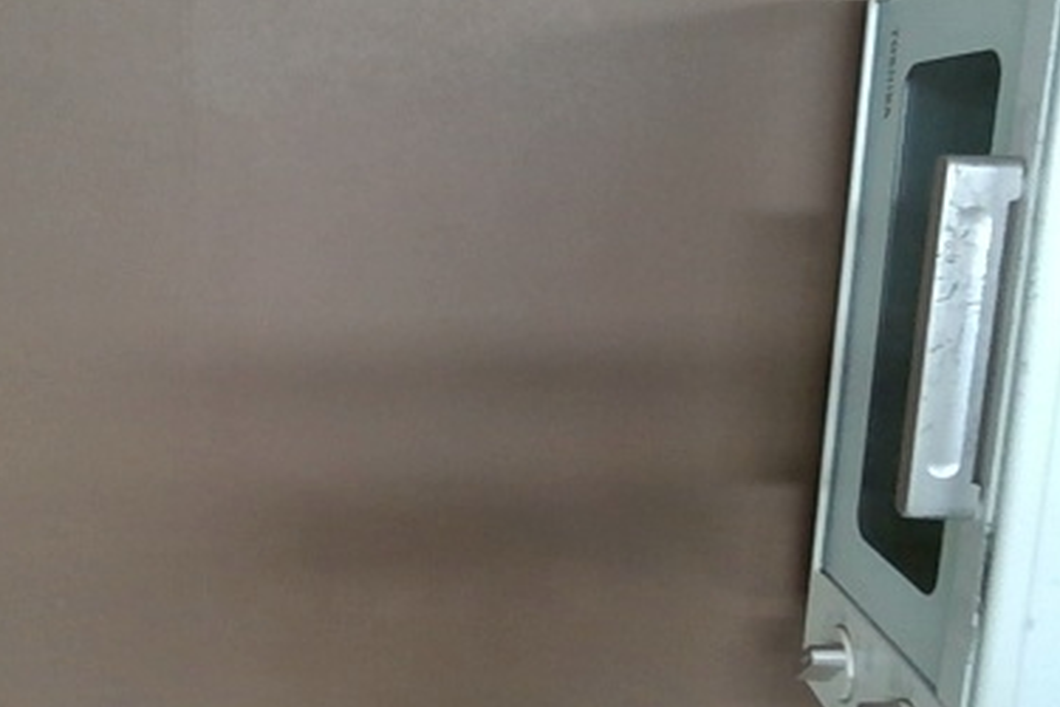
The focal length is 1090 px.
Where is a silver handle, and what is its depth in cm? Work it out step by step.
Position in the image: (973, 190)
Edges: (931, 516), (982, 160)
Size in the image = √((982 − 931)² + (516 − 160)²) = 360 px
Real size ≈ 12.9 cm
Distance = focal length × real size / size in the image = 1090 × 12.9 / 360 = 39.1 cm
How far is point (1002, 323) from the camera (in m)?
0.382
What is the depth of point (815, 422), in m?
0.591
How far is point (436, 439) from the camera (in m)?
0.597
